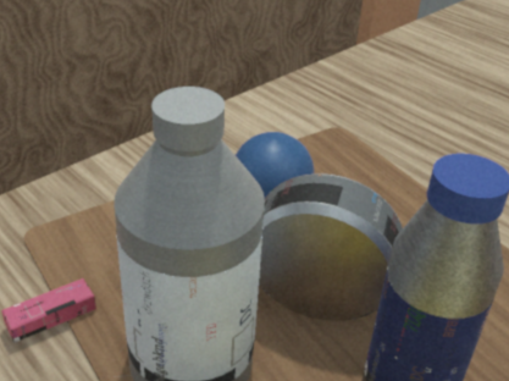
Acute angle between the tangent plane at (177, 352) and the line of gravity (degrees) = 0
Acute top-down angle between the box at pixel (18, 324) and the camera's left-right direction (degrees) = 34
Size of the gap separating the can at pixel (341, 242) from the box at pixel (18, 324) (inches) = 3.6
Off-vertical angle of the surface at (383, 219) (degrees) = 48
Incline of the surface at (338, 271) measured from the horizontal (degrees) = 90
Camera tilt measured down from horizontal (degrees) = 38
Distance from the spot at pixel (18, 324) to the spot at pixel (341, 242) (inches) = 7.2
